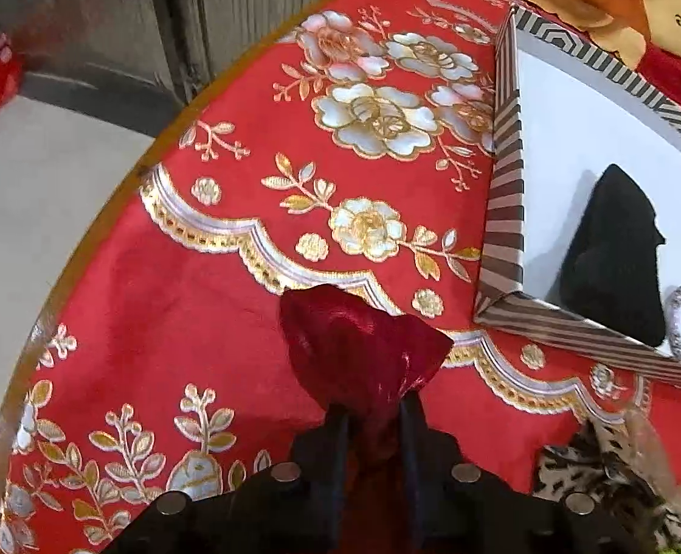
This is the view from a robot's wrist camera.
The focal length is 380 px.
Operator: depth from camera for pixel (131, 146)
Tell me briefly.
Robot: 1.13 m.
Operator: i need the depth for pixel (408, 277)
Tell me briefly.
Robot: Maybe 0.15 m.
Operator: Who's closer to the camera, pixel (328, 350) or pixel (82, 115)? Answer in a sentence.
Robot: Pixel (328, 350) is nearer the lens.
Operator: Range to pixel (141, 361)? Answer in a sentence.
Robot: It's about 0.12 m away.
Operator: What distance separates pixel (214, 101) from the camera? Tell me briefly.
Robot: Estimated at 0.15 m.
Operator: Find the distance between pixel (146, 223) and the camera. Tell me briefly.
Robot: Looks like 0.13 m.
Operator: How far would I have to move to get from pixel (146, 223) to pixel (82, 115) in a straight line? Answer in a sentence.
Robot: I'd say 1.59 m.
